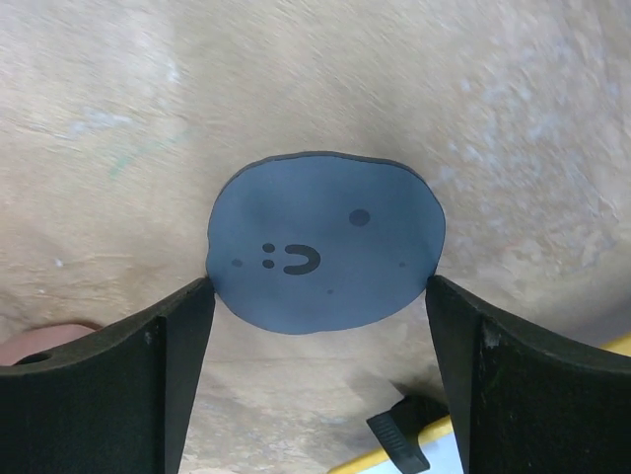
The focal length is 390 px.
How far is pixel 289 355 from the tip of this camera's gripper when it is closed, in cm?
5.1

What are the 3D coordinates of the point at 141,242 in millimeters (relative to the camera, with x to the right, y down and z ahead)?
(-65, 0, 139)

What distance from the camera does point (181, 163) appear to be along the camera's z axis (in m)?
0.119

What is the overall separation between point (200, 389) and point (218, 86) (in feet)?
0.511

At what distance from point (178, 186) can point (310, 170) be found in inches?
1.68

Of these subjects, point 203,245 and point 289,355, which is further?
point 289,355

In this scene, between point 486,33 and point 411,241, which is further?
point 411,241

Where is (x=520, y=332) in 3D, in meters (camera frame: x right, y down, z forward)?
(0.046, 0.021, 0.090)

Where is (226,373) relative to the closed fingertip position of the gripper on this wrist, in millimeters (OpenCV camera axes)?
(-46, 49, 41)

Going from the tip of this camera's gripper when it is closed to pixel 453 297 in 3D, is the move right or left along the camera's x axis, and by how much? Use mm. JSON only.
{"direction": "right", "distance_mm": 42}

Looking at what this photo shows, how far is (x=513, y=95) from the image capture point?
10.6 cm

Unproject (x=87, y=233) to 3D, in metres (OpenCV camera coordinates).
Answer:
(-0.083, -0.003, 0.136)

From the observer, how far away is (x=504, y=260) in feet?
0.472

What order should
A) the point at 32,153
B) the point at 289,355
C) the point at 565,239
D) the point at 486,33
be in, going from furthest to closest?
the point at 289,355, the point at 565,239, the point at 32,153, the point at 486,33

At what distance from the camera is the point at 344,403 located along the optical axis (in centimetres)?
20.7

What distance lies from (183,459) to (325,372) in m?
0.137

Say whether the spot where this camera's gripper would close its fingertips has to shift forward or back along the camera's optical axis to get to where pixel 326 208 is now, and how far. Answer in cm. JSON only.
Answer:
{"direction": "back", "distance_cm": 2.3}

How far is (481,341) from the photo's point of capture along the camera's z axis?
0.098 m

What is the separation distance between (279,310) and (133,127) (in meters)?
0.084

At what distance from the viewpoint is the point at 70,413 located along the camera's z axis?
0.065 metres

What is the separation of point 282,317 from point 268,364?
0.040m

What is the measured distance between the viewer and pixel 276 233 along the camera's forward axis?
0.132 metres

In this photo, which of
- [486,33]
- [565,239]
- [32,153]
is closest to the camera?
[486,33]

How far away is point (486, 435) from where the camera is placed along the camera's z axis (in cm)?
9.5

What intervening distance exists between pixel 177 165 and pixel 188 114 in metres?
0.017

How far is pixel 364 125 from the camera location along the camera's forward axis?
0.112 meters

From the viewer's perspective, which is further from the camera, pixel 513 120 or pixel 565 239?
pixel 565 239
